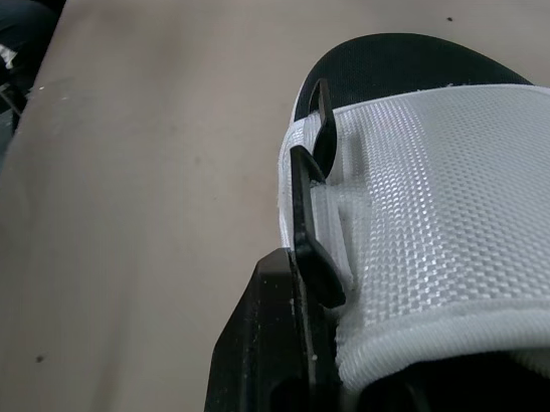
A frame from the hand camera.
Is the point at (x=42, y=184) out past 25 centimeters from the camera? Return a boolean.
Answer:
False
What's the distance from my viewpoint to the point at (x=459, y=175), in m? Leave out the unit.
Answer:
0.078
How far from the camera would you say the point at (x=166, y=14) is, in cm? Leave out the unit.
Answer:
25.4
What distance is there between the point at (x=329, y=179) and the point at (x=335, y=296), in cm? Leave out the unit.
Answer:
3.4
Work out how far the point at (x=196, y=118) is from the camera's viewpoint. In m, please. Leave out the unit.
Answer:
0.198
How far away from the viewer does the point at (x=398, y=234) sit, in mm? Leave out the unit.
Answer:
70
